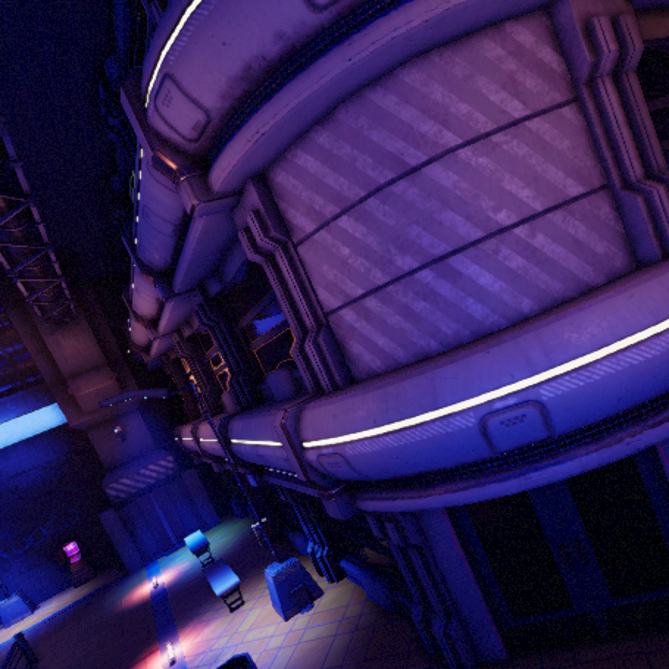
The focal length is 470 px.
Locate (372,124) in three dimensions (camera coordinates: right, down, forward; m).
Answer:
(0.46, -2.28, 5.45)

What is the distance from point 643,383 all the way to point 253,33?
5.07 m

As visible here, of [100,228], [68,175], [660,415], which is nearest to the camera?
[660,415]

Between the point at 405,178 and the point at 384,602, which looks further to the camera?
the point at 384,602

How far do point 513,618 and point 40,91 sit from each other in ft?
45.0

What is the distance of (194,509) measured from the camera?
815 inches

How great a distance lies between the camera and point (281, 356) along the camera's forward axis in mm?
9531

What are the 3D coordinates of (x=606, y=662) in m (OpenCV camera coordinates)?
(3.62, 4.36, 5.50)

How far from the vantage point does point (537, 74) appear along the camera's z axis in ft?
17.3

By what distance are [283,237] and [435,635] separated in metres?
6.21

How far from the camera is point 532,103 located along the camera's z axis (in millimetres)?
5244

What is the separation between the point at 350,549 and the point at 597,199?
8.83 m

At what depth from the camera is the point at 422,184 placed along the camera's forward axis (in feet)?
17.5

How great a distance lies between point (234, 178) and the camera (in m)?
6.34

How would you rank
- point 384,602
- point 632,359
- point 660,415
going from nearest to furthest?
point 632,359
point 660,415
point 384,602

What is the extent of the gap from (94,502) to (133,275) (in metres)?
14.8

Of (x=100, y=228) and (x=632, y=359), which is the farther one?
(x=100, y=228)

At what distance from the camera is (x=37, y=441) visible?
22289 mm

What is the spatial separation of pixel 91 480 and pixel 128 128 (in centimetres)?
1759

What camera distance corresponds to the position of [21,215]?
1040 centimetres

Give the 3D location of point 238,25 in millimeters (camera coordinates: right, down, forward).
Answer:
(-884, -2943, 5024)

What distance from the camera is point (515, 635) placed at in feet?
20.6

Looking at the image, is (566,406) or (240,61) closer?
(566,406)
